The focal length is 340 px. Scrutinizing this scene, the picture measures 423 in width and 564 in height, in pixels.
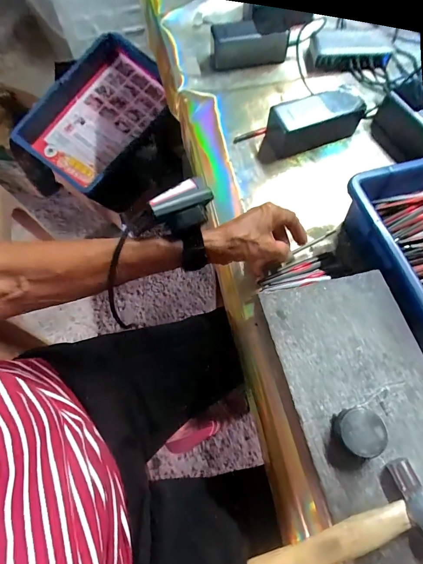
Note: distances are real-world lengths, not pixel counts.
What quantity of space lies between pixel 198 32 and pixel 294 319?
53.8cm

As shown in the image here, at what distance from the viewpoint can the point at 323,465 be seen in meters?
0.286

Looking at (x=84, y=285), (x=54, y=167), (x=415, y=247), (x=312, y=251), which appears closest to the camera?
(x=84, y=285)

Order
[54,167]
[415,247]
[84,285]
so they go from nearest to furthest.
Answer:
[84,285], [415,247], [54,167]

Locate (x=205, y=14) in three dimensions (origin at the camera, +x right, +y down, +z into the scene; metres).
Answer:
(-0.012, -0.514, 0.647)

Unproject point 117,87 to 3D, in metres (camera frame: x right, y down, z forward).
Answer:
(-0.267, -0.551, 0.950)

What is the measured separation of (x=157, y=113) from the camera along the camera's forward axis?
986mm

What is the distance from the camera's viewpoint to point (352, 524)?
0.844 feet

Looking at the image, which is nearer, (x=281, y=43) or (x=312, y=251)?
(x=312, y=251)

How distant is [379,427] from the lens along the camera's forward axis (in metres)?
0.277

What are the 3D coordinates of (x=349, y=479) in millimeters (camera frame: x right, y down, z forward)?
(115, 166, 281)

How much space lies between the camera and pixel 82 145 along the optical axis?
1000mm

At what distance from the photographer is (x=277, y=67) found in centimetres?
58.7

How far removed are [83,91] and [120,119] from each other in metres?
0.129

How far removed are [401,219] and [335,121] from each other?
16.9 centimetres

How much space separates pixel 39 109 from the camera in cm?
94.5

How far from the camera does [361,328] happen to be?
0.333 meters

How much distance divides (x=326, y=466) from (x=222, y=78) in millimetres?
575

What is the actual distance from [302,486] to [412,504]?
0.474ft

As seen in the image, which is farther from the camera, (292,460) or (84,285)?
(292,460)

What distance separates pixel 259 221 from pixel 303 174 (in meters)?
0.201

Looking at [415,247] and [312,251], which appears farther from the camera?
[312,251]

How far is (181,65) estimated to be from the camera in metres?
0.607
